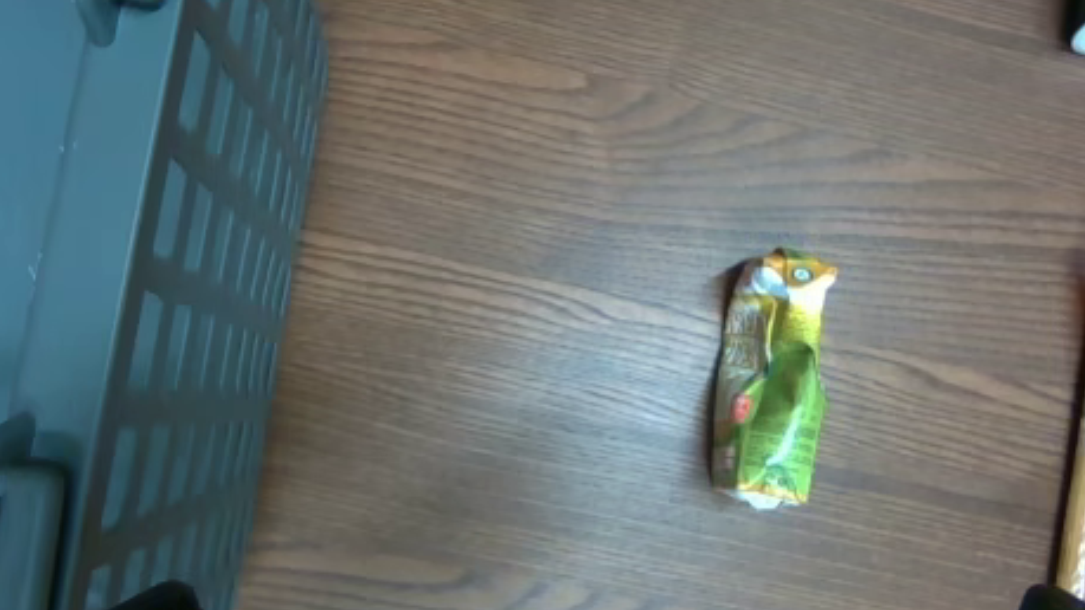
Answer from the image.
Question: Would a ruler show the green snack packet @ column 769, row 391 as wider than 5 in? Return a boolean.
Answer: false

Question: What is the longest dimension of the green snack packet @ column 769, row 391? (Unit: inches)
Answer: 5.4 in

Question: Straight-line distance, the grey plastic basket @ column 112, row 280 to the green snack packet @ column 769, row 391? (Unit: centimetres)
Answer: 29.7 cm

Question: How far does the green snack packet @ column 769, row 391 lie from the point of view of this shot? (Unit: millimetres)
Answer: 393 mm

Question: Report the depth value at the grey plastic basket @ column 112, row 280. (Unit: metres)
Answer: 0.177 m

